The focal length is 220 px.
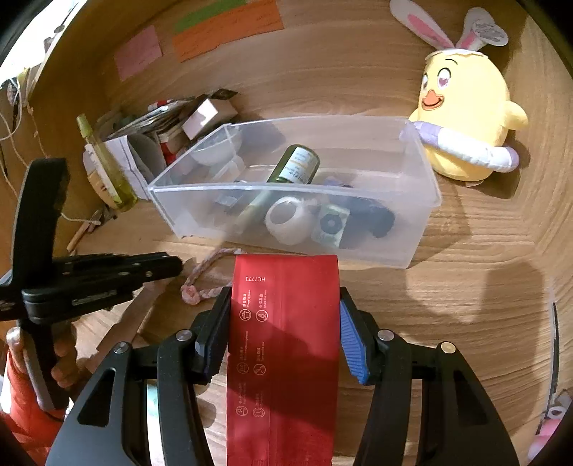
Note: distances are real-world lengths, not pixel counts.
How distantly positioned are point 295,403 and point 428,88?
0.319 metres

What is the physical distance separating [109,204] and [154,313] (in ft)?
1.092

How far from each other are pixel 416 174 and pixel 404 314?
122 millimetres

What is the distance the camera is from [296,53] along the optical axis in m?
0.256

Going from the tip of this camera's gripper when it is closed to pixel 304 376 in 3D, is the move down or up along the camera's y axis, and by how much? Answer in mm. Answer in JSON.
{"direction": "down", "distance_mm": 26}

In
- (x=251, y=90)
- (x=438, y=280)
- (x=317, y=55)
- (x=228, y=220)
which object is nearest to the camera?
(x=438, y=280)

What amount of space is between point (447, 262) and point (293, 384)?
161mm

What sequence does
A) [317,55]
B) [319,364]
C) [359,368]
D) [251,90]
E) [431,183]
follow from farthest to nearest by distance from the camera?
[251,90] → [317,55] → [431,183] → [319,364] → [359,368]

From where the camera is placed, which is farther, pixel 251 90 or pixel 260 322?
pixel 251 90

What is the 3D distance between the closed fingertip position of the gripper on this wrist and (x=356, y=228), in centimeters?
6.9

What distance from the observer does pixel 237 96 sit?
13.06 inches

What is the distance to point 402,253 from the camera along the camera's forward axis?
0.493 feet

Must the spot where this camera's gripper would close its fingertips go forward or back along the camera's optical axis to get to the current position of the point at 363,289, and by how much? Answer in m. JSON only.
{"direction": "forward", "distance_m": 0.030}

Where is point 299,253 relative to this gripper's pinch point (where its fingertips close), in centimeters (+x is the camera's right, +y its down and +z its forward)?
(1.5, -2.2, 6.9)

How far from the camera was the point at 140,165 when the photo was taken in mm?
290

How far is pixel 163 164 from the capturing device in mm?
332

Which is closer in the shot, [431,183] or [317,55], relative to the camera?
[431,183]

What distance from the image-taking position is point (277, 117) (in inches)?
13.70

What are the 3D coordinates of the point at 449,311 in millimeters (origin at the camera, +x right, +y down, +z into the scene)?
(127, 55, 124)

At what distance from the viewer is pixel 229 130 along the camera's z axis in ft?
0.959

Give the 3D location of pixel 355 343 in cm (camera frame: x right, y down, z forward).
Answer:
(2.9, 4.1, 7.6)

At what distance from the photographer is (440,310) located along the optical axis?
0.421 feet

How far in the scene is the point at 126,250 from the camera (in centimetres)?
26.5

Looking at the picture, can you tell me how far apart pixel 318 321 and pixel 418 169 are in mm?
152

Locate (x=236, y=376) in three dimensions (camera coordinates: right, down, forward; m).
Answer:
(-0.021, 0.063, 0.085)

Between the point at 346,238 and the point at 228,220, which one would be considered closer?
the point at 346,238

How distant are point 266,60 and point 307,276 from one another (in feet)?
1.150
